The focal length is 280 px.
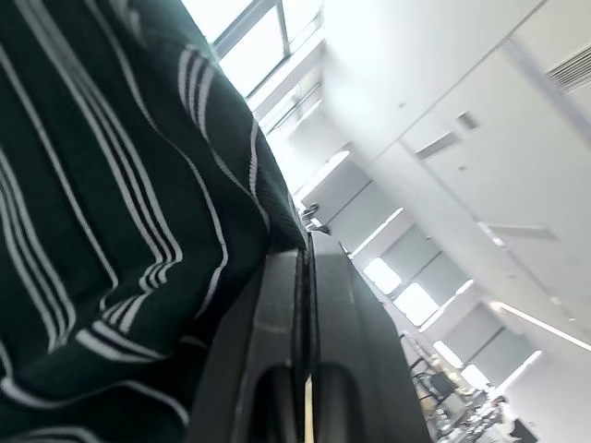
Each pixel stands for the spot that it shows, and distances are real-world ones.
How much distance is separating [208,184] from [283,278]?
44 millimetres

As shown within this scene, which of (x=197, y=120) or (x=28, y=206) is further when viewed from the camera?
(x=28, y=206)

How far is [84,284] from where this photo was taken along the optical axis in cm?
9.9

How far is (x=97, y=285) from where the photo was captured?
3.86 inches

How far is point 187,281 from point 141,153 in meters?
0.052

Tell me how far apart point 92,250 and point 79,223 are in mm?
11

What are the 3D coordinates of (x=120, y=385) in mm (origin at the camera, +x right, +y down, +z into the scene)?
(-43, 37, 68)

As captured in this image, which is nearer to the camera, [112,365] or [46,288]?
[112,365]

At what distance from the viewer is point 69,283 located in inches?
3.97

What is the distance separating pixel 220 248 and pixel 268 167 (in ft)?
0.095

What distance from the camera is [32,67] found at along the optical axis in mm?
97

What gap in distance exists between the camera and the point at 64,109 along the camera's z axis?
0.098 metres

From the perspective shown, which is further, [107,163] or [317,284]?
[107,163]

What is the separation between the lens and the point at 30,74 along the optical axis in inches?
3.85

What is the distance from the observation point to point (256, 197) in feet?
0.268

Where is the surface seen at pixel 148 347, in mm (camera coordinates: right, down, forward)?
(-36, 27, 66)

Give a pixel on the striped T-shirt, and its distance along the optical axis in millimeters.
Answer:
(111,212), 100 millimeters

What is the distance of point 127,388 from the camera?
68 millimetres
